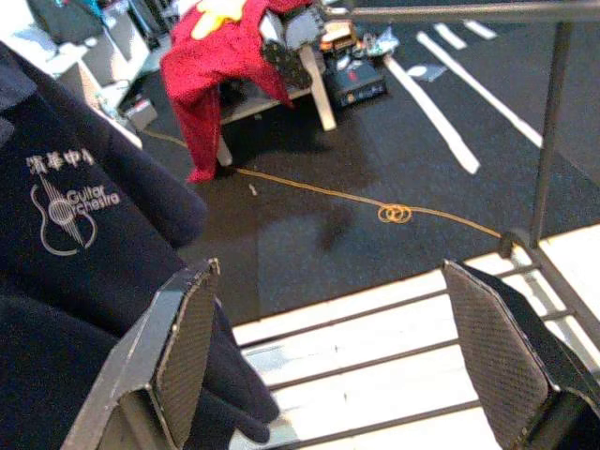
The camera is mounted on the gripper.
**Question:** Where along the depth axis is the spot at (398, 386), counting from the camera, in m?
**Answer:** 0.781

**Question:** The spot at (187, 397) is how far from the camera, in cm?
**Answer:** 8.1

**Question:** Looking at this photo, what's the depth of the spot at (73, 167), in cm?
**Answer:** 35.6

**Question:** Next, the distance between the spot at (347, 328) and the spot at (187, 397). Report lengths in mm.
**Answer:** 864

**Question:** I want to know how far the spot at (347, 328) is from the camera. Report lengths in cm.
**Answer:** 90.7

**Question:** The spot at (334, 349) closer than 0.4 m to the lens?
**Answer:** No

